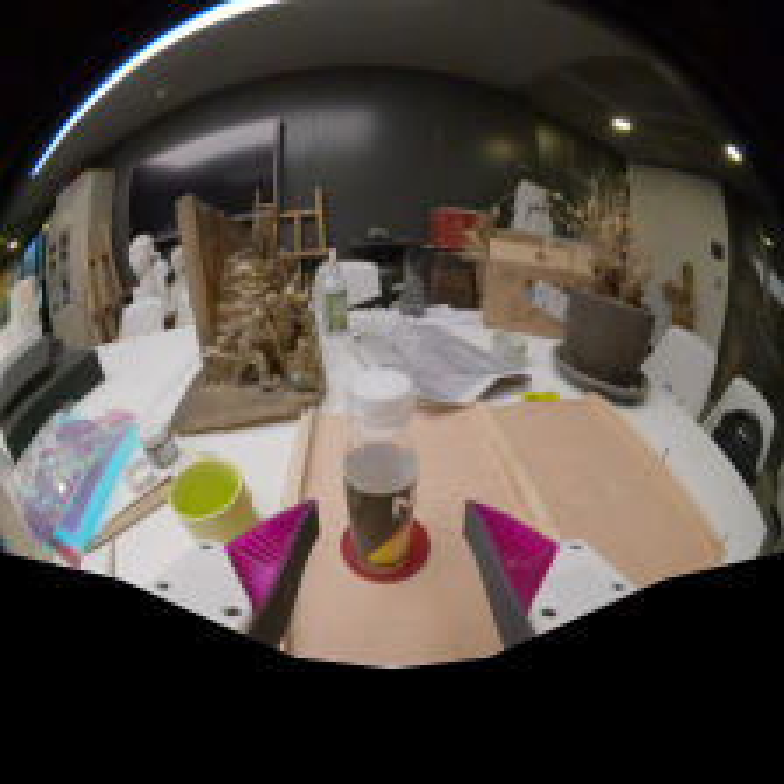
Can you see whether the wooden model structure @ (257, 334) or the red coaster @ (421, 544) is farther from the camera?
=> the wooden model structure
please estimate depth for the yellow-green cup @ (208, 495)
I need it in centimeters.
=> 26.3 centimeters
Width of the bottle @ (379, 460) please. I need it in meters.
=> 0.048 meters
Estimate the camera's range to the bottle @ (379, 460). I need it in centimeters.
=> 18.2 centimeters
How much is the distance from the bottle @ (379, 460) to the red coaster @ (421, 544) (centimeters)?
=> 15.5 centimeters
